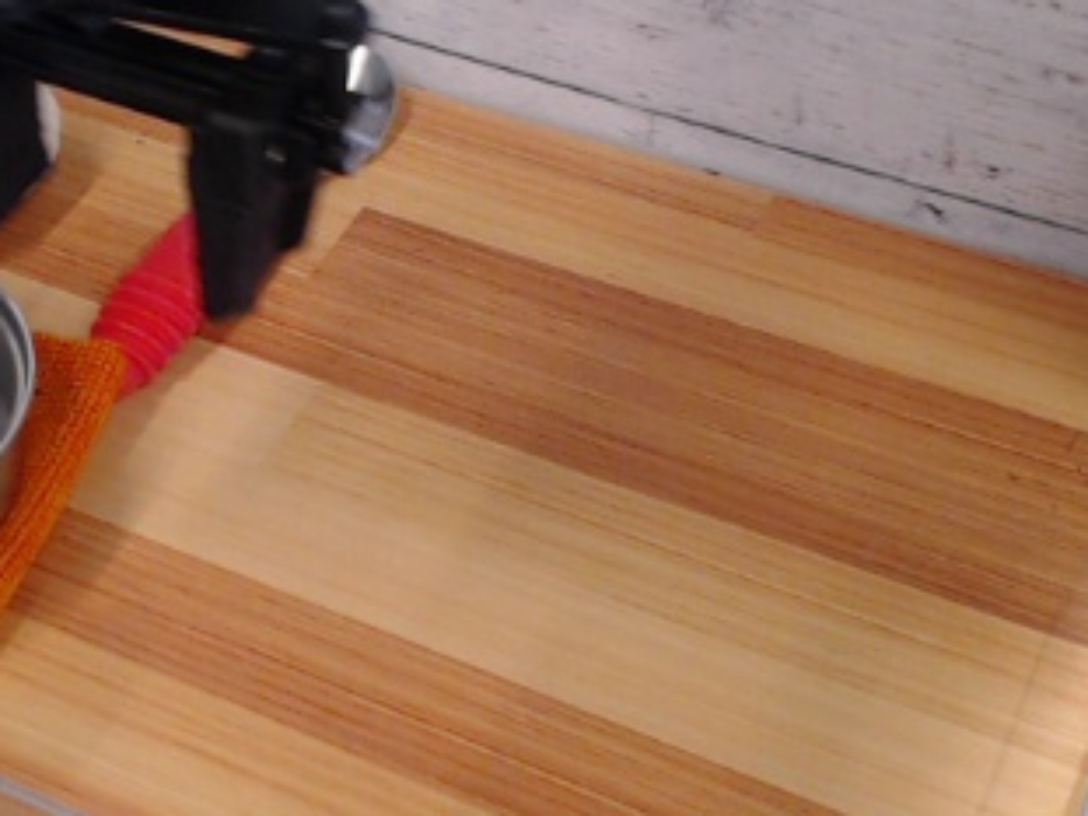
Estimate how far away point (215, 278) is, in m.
0.37
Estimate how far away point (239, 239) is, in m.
0.36
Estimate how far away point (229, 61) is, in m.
0.36
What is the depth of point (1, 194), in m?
0.40
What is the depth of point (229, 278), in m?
0.37
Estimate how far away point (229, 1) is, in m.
0.34
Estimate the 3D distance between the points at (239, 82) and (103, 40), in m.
0.03
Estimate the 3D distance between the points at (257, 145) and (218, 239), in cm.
2.6
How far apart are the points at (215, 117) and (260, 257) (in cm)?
3.0
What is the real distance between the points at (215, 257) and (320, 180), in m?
0.03
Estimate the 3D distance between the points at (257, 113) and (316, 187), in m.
0.04
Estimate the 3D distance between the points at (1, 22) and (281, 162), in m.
0.06
